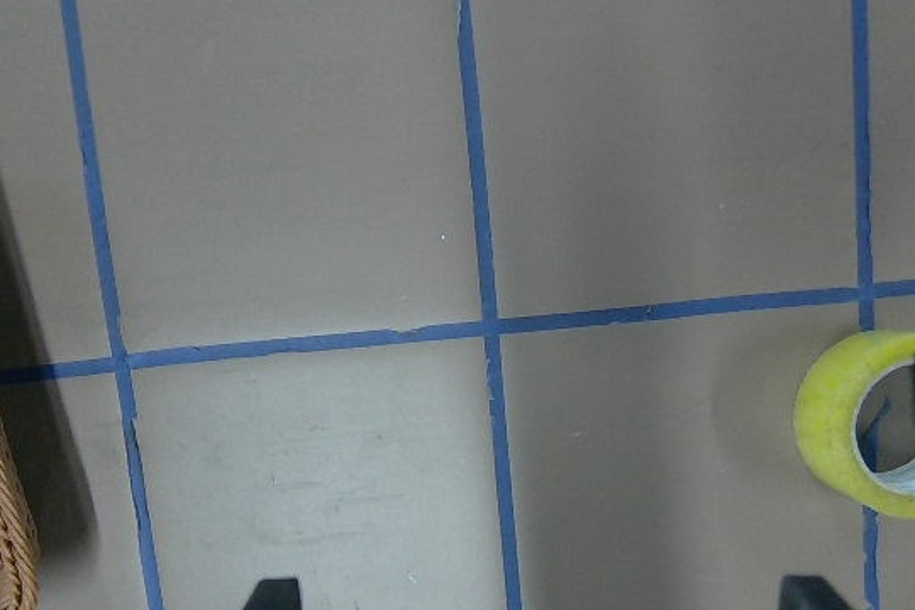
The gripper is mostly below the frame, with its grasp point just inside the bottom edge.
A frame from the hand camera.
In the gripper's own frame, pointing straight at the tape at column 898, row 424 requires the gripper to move down.
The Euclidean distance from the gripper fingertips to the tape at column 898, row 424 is 44.3 cm.
